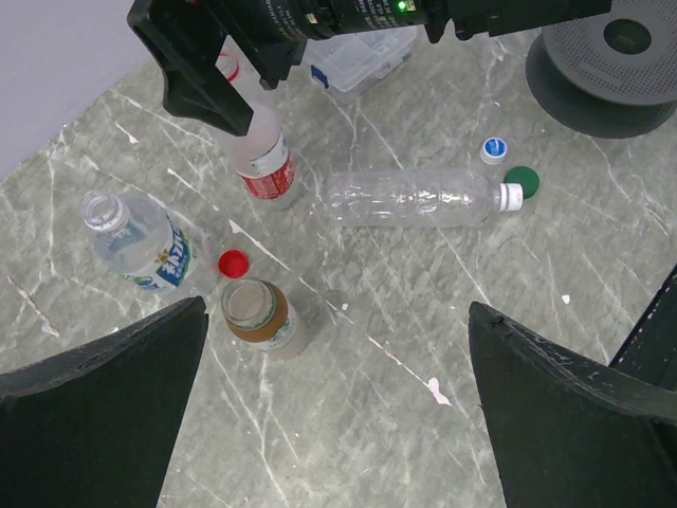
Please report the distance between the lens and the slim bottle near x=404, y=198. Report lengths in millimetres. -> 525
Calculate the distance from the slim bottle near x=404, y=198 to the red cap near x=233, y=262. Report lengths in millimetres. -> 211
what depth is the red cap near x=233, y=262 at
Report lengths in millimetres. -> 530
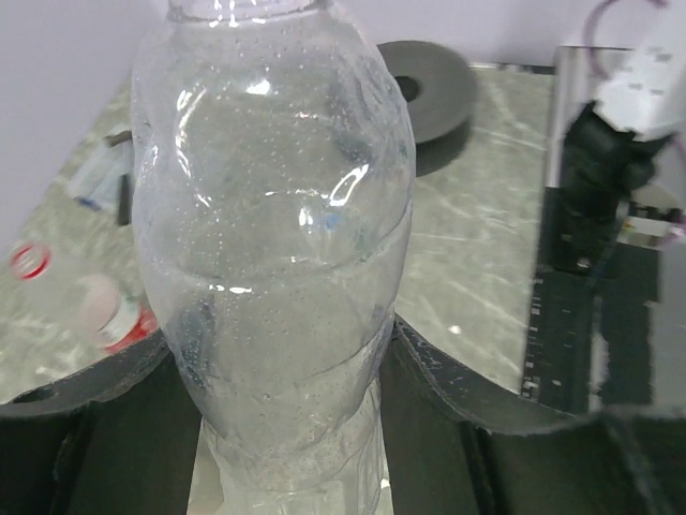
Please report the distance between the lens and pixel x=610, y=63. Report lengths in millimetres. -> 689
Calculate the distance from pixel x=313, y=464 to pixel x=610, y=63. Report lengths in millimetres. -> 780
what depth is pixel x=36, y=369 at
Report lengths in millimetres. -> 540
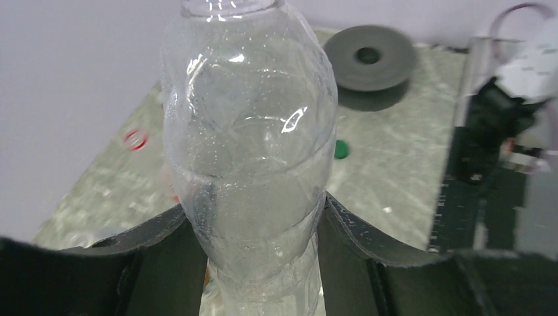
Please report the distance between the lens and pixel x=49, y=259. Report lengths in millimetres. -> 41
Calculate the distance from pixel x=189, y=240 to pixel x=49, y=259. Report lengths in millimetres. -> 61
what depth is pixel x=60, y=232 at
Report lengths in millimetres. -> 568
